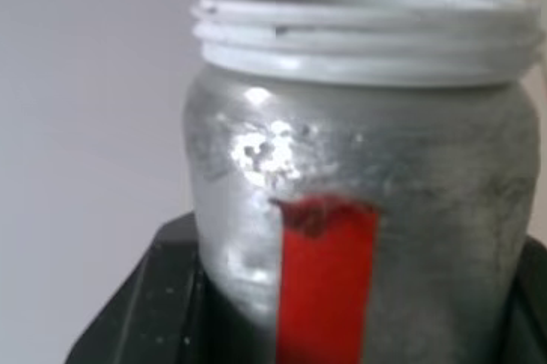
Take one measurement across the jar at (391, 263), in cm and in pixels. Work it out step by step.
Physical size ~ 3.6 cm
Edge pixels: (202, 261), (515, 265)
Apparent size = sqrt((515 - 202)**2 + (265 - 261)**2) = 313 px
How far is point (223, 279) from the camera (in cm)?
6.8
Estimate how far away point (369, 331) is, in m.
0.06
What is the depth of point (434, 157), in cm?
5.8
